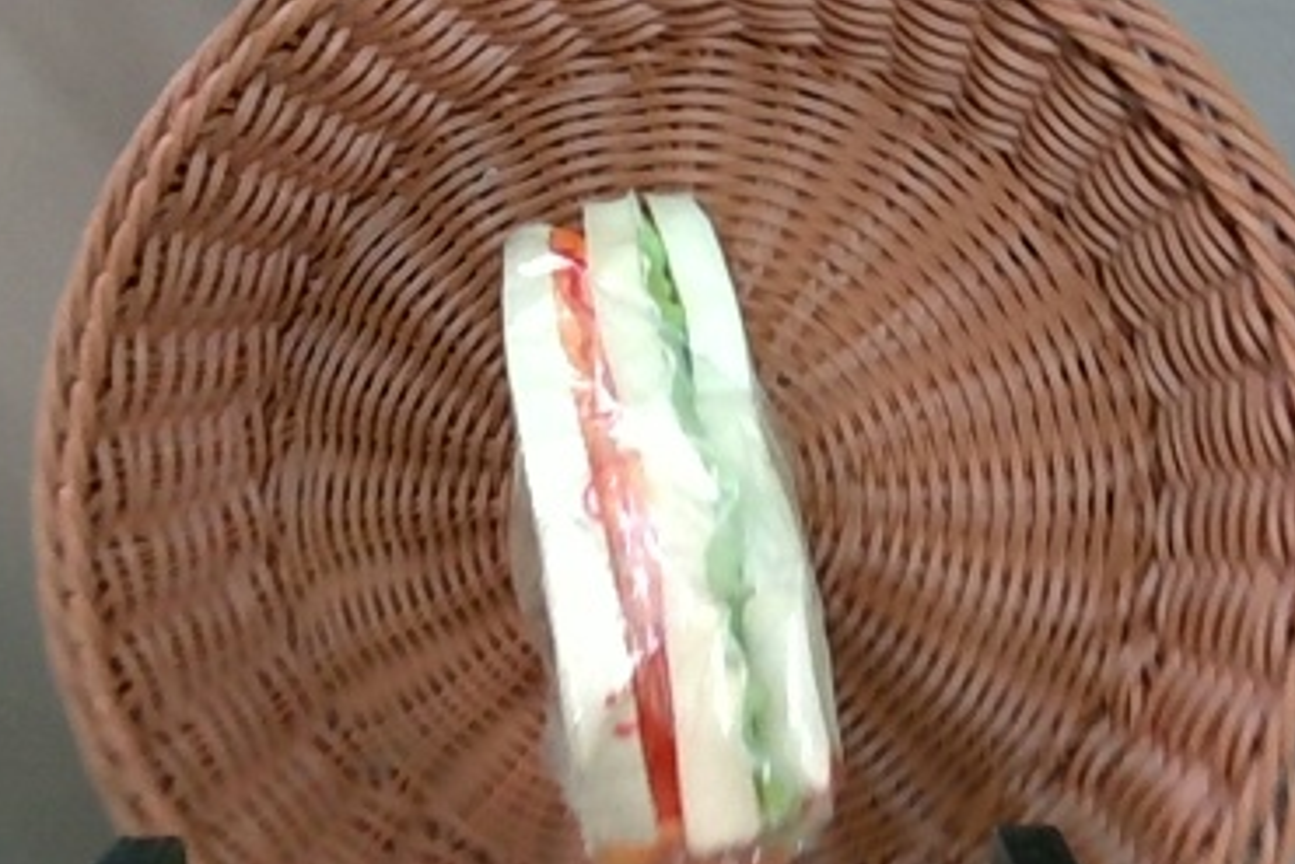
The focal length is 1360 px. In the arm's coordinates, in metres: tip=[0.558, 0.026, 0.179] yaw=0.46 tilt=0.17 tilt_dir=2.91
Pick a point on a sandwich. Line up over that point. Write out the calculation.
Sandwich: pixel (663, 547)
Where the gripper would land: (665, 628)
Gap right in the picture ≈ -0.002 m
Gap up in the picture ≈ 0.012 m
Picture right, in the arm's axes = (cos(yaw), sin(yaw)) = (cos(0.46), sin(0.46)) = (0.896, 0.444)
Picture up, in the arm's axes = (-sin(yaw), cos(yaw)) = (-0.444, 0.896)
Move = gap right × picture right + gap up × picture up = -0.002 × (0.896, 0.444) + 0.012 × (-0.444, 0.896) = (-0.007, 0.010) m
Target = tip + move = (0.558, 0.026) + (-0.007, 0.010) = (0.551, 0.036) m
Distance to move = √((-0.007)² + 0.010²) = 0.012 m
Lined up before moving (within 0.02 m)? 0.012 < 0.02, so yes
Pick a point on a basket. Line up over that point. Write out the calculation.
Basket: pixel (1093, 194)
Where the gripper would land: (665, 628)
Gap right in the picture ≈ 0.087 m
Gap up in the picture ≈ 0.079 m
Picture right, in the arm's axes = (cos(yaw), sin(yaw)) = (cos(0.46), sin(0.46)) = (0.896, 0.444)
Picture up, in the arm's axes = (-sin(yaw), cos(yaw)) = (-0.444, 0.896)
Move = gap right × picture right + gap up × picture up = 0.087 × (0.896, 0.444) + 0.079 × (-0.444, 0.896) = (0.043, 0.109) m
Target = tip + move = (0.558, 0.026) + (0.043, 0.109) = (0.601, 0.135) m
Distance to move = √(0.043² + 0.109²) = 0.117 m
Lined up before moving (within 0.02 m)? 0.117 ≥ 0.02, so no
